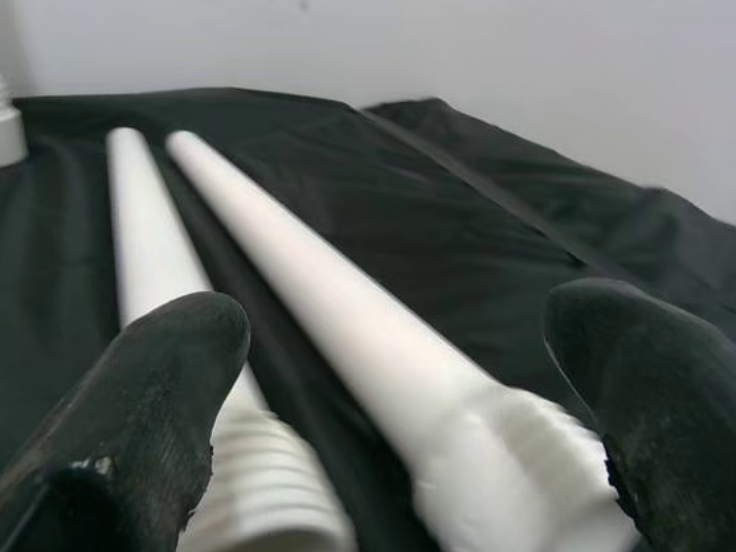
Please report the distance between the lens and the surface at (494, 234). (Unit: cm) ~31.8 centimetres.
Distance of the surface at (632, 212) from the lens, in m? ~0.366 metres.
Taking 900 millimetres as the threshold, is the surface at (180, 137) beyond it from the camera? No.
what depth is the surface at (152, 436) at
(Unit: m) ~0.062 metres.
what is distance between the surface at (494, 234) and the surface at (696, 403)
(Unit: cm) ~25.8 centimetres.
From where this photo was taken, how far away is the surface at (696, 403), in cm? ~6.5 centimetres.
